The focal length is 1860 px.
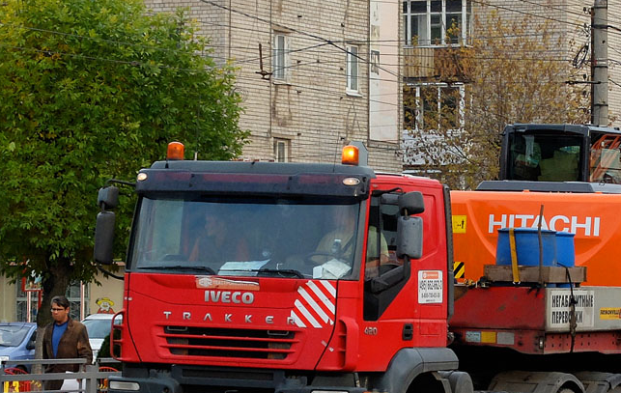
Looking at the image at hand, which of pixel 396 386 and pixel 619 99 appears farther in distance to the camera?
pixel 619 99

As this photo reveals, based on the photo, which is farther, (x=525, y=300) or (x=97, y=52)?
(x=97, y=52)

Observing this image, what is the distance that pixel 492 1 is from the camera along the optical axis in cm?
6433

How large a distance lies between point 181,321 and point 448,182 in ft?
128

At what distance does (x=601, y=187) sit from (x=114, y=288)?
3812 cm

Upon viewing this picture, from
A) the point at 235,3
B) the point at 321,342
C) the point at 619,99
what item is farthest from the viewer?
the point at 619,99

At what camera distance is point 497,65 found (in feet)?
173

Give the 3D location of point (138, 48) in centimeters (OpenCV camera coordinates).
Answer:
(-380, -327, 4144)

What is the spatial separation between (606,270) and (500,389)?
2.24 m

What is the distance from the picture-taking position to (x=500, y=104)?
5257cm

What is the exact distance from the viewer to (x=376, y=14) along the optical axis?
55867 mm

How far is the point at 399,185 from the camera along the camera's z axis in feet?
51.0

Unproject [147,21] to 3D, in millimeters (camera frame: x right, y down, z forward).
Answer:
(-3682, -3947, 42327)

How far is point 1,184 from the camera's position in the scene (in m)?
40.3

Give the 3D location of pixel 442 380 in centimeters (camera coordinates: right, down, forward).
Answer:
(113, 158, 1588)

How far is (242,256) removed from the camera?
14.9 m

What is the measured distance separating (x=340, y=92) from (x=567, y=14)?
42.4ft

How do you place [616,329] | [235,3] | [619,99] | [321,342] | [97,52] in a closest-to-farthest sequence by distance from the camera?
[321,342]
[616,329]
[97,52]
[235,3]
[619,99]

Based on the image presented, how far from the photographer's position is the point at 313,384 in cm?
1473

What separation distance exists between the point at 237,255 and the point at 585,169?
6910 mm

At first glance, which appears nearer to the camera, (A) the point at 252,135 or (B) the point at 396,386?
(B) the point at 396,386

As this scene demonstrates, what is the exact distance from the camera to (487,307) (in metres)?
17.3

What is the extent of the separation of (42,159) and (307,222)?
1055 inches
